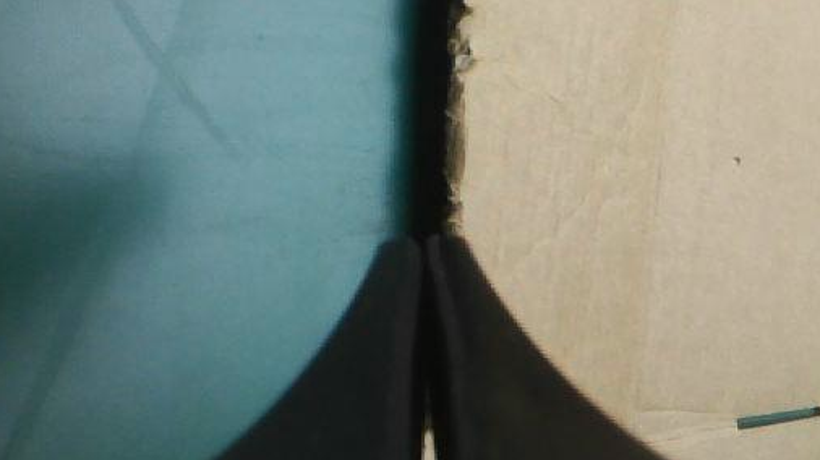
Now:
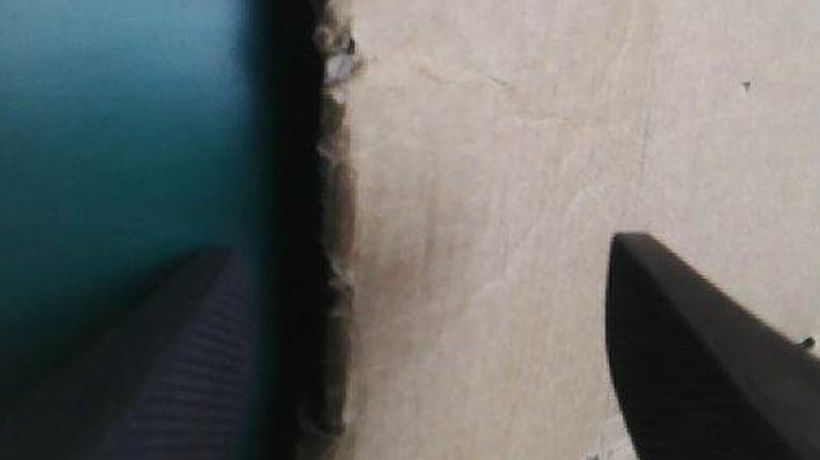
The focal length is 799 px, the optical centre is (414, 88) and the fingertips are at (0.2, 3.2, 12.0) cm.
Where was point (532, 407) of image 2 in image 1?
[578, 358]
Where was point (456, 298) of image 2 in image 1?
[525, 240]
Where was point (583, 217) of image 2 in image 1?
[611, 219]
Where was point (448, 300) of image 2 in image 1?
[520, 239]
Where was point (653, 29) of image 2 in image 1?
[660, 99]
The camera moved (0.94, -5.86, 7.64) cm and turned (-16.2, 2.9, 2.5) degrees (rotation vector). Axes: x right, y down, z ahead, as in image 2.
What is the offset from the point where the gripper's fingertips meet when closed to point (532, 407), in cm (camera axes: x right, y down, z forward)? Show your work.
In image 1: (578, 358)
Lens distortion: small
Without the rotation = (578, 358) rotated by (16.2, -2.9, -2.5) degrees = (535, 115)
Parallax in y = 115 - 407 = -292 px
Pixels from centre = 115 - 88 = 27 px
Depth = (focal length × move down - pixels from centre × move ahead) / parallax = (799 × (-5.86) - 27 × 7.64) / (-292) = (-4682.14 - 206.28) / (-292) = -4888.42 / (-292) = 16.7 cm
Right of the camera = (x - centre x) × depth / focal length = (532 - 414) × 16.7 / 799 = 2.5 cm
Down from the camera = (y - centre y) × depth / focal length = (407 - 88) × 16.7 / 799 = 6.7 cm
Offset = (right, down, depth) - fingertips = (2.5, 6.7, 16.7) - (0.2, 3.2, 12.0) = (2.3, 3.5, 4.7) cm
If I closed now, would that point be between the fingertips? no
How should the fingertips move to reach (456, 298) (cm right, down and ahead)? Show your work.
In image 1: (525, 240)
Lens distortion: small
Without the rotation = (525, 240) rotated by (16.2, -2.9, -2.5) degrees = (484, 8)
Parallax in y = 8 - 298 = -290 px
Pixels from centre = 8 - 88 = -80 px
Depth = (focal length × move down - pixels from centre × move ahead) / parallax = (799 × (-5.86) - (-80) × 7.64) / (-290) = (-4682.14 - (-611.2)) / (-290) = -4070.94 / (-290) = 14.0 cm
Right of the camera = (x - centre x) × depth / focal length = (456 - 414) × 14.0 / 799 = 0.7 cm
Down from the camera = (y - centre y) × depth / focal length = (298 - 88) × 14.0 / 799 = 3.7 cm
Offset = (right, down, depth) - fingertips = (0.7, 3.7, 14.0) - (0.2, 3.2, 12.0) = (0.5, 0.5, 2.0) cm
If I closed now, would that point be between the fingertips? no
